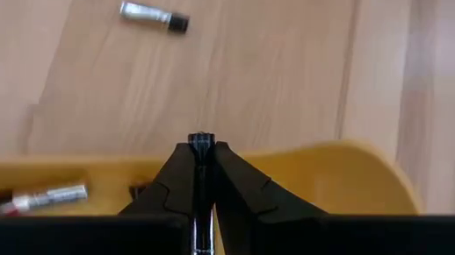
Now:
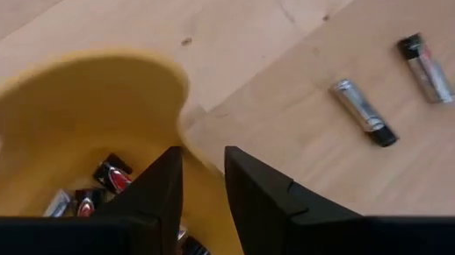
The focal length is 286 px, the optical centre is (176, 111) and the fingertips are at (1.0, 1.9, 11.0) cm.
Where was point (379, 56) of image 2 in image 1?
out of view
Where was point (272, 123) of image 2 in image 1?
[95, 72]
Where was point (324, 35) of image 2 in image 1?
out of view
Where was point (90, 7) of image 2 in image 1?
out of view
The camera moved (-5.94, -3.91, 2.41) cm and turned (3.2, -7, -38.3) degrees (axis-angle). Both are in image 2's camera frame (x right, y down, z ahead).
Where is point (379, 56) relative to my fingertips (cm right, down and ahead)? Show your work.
Match in image 1: out of view, so can't triangulate
Depth by eye ~ 16.3 cm
Right of the camera ~ 11.8 cm
Down from the camera ~ -3.2 cm
From the fingertips = (right, down, depth) - fingertips = (11.8, -3.2, 16.3) - (1.0, 1.9, 11.0) = (10.8, -5.1, 5.3) cm
Would closing now pinch that exact spot? no
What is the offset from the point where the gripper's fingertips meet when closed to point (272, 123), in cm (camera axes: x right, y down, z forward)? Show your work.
Match in image 1: (95, 72)
Lens distortion: small
Corrected for the turn = (95, 72) rotated by (-3.2, 7, 38.3) degrees = (165, 58)
Disparity in x = 165 - 272 = -107 px
Pixels from centre = 165 - 176 = -11 px
Depth = (focal length * move right - pixels from centre * move ahead) / disparity = (286 * (-5.94) - (-11) * 2.41) / (-107) = (-1698.84 - (-26.51)) / (-107) = -1672.33 / (-107) = 15.6 cm
Right of the camera = (x - centre x) * depth / focal length = (272 - 176) * 15.6 / 286 = 5.2 cm
Down from the camera = (y - centre y) * depth / focal length = (123 - 111) * 15.6 / 286 = 0.7 cm
From the fingertips = (right, down, depth) - fingertips = (5.2, 0.7, 15.6) - (1.0, 1.9, 11.0) = (4.2, -1.2, 4.6) cm
Would closing now pinch that exact spot? no
